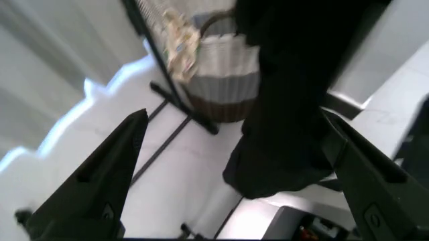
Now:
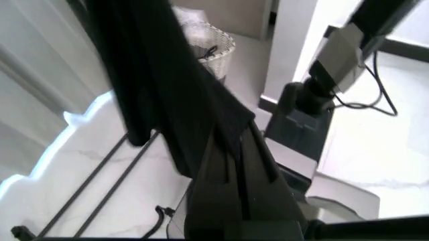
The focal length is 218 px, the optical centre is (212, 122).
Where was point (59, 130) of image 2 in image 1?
[73, 102]
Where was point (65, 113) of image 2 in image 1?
[85, 82]
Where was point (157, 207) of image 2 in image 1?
[184, 226]
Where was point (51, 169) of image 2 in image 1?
[63, 147]
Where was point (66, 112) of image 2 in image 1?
[85, 81]
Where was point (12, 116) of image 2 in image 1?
[18, 81]
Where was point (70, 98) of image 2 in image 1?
[91, 66]
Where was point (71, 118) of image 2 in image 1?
[90, 89]
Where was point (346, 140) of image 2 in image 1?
out of view
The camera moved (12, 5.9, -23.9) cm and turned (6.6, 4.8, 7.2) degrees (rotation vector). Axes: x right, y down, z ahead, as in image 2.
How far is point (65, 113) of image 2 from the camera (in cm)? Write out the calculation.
In image 1: (85, 82)
Lens distortion: small
Corrected for the turn = (85, 82) rotated by (-6.6, -4.8, -7.2) degrees = (58, 124)
Disparity in y = 124 - 113 = 11 px
Pixels from centre = 124 - 122 = 2 px
Depth = (focal length · move down - pixels from centre · move ahead) / disparity = (218 · 5.9 - 2 · (-23.9)) / 11 = (1286.2 - (-47.8)) / 11 = 1334 / 11 = 121.3 cm
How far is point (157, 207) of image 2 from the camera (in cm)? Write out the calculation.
In image 1: (184, 226)
Lens distortion: small
Corrected for the turn = (184, 226) rotated by (-6.6, -4.8, -7.2) degrees = (179, 264)
Disparity in y = 264 - 207 = 57 px
Pixels from centre = 264 - 122 = 142 px
Depth = (focal length · move down - pixels from centre · move ahead) / disparity = (218 · 5.9 - 142 · (-23.9)) / 57 = (1286.2 - (-3393.8)) / 57 = 4680 / 57 = 82.1 cm
